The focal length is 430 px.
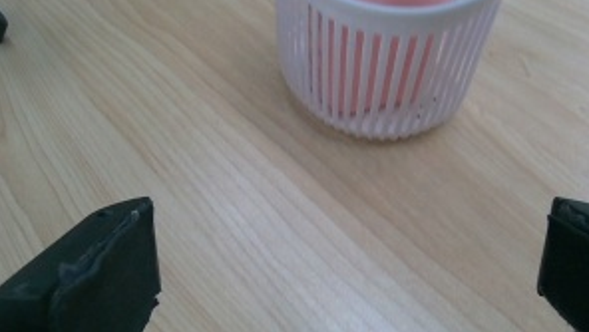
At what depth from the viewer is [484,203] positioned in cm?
22.4

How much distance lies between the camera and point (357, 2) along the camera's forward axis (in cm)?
17.5

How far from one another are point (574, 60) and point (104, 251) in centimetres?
32.3

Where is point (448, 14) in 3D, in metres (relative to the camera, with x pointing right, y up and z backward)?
(0.062, 0.060, -0.174)

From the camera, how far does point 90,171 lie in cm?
25.0

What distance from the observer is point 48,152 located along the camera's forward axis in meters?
0.261

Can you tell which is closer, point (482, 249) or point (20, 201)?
point (482, 249)

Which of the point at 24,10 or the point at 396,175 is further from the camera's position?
the point at 24,10

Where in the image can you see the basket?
[392,50]

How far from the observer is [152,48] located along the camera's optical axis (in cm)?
31.6

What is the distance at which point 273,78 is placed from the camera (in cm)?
29.0

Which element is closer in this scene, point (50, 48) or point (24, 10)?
point (50, 48)

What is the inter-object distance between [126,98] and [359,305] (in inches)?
7.76

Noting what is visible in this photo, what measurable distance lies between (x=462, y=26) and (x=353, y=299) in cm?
12.9

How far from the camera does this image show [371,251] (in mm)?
210

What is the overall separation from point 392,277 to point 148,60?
22.2 centimetres

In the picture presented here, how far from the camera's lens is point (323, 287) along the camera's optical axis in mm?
200

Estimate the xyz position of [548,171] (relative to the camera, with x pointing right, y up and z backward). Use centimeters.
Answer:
(14.1, -0.3, -23.5)
